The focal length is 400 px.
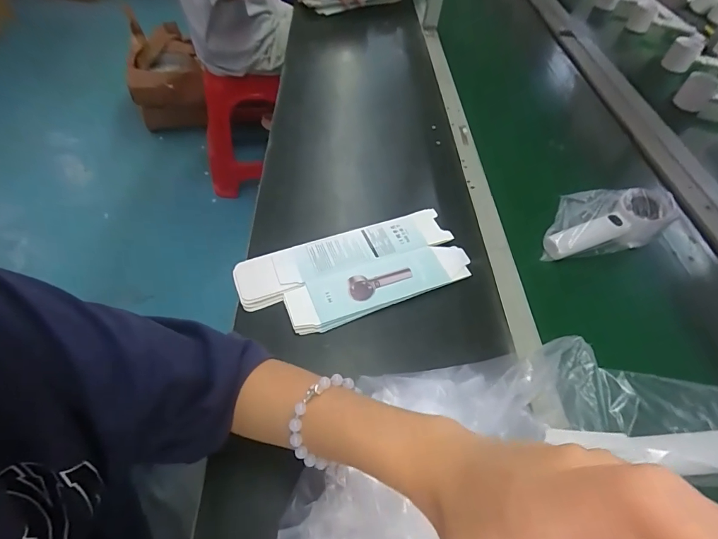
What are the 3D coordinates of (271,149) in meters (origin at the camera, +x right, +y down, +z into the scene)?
(-0.141, -0.194, 0.648)

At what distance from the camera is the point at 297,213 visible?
2.031ft

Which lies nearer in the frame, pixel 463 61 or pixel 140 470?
pixel 140 470

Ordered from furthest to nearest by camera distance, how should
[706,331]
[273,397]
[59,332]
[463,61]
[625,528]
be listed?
[463,61] → [706,331] → [273,397] → [59,332] → [625,528]

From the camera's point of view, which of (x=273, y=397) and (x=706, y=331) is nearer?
(x=273, y=397)

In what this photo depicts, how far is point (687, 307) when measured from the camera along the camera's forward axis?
521 mm

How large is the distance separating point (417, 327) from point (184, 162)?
1365mm

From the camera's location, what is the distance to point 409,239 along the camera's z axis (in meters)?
0.509

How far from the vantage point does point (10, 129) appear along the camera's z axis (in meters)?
1.522

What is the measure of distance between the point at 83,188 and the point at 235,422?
5.329ft

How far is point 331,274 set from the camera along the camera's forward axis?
466mm

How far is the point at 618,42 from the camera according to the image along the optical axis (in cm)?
103.4

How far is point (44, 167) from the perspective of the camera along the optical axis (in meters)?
1.535

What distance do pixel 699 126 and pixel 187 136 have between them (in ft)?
5.053

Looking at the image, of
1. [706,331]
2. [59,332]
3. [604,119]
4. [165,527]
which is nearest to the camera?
[59,332]

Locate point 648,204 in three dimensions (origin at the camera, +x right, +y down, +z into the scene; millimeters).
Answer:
(367, -82, 507)

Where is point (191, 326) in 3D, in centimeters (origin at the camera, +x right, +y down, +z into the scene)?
(-13.3, 4.5, 31.7)

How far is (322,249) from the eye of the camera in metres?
0.491

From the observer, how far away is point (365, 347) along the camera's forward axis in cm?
45.9

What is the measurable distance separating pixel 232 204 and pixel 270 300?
108.7 centimetres

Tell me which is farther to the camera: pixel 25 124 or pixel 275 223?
pixel 25 124

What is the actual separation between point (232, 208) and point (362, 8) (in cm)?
79.6

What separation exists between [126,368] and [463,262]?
371mm
